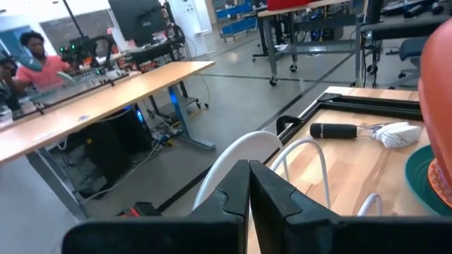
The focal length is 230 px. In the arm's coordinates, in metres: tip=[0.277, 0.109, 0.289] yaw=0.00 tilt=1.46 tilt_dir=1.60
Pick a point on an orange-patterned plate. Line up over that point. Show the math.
Orange-patterned plate: pixel (438, 183)
Going straight down, the gripper lands: below the picture
Gap right in the picture ≈ 0.281 m
Gap up in the picture ≈ 0.197 m
Picture right, in the arm's axes = (cos(yaw), sin(yaw)) = (cos(0.00), sin(0.00)) = (1.000, 0.000)
Picture up, in the arm's axes = (-sin(yaw), cos(yaw)) = (0.000, 1.000)
Move = gap right × picture right + gap up × picture up = 0.281 × (1.000, 0.000) + 0.197 × (0.000, 1.000) = (0.281, 0.197) m
New position = tip + move = (0.277, 0.109) + (0.281, 0.197) = (0.558, 0.306) m
Length of the move = √(0.281² + 0.197²) = 0.343 m
Lined up before moving (within 0.02 m)? 0.343 ≥ 0.02, so no
